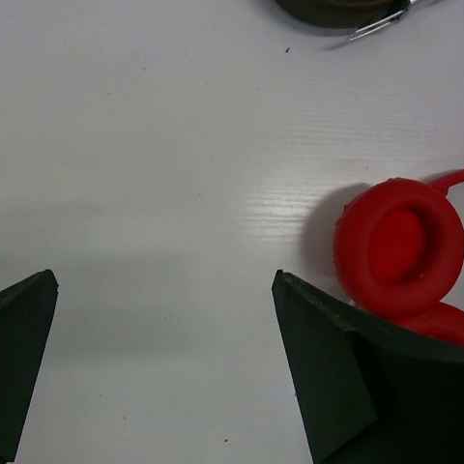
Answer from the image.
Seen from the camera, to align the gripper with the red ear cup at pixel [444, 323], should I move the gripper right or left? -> right
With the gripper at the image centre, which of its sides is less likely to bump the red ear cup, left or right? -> left
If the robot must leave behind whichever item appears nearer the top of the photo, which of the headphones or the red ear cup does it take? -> the red ear cup
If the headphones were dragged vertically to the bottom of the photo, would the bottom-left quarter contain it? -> no
